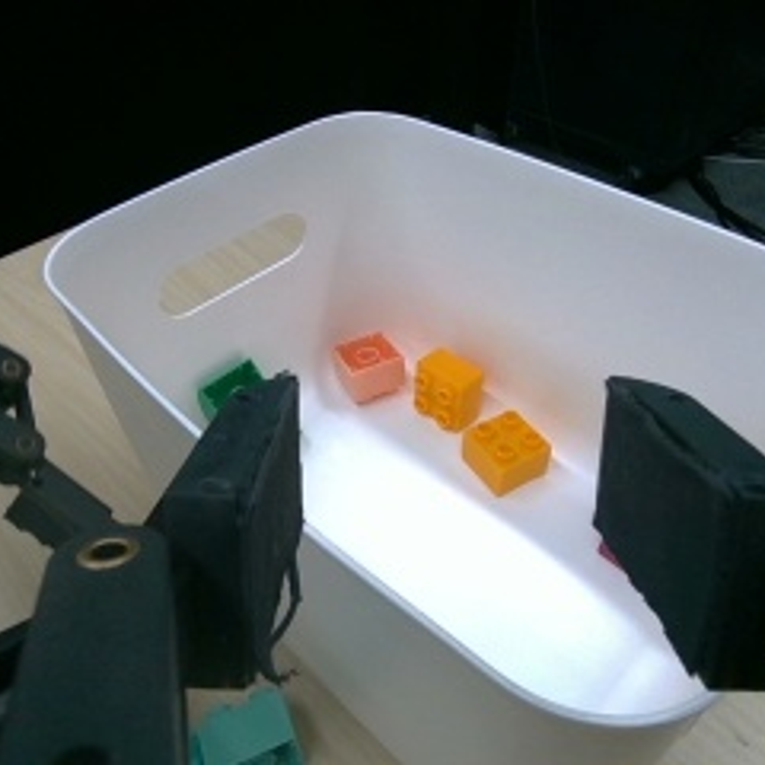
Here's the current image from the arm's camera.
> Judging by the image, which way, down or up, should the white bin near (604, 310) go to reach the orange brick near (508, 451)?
Down.
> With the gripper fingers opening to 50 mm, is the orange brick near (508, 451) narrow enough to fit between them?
Yep.
